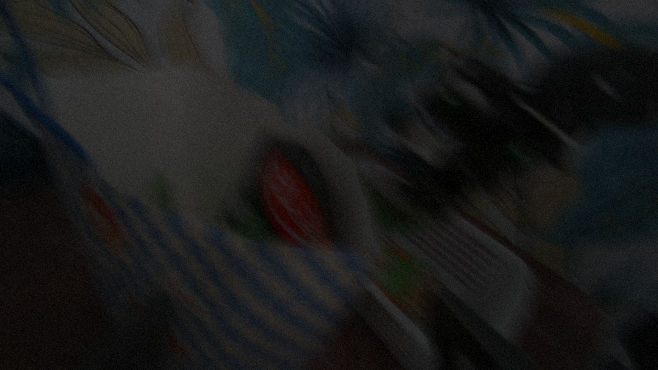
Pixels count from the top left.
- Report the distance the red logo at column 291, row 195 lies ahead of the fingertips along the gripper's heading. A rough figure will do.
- Roughly 14 centimeters
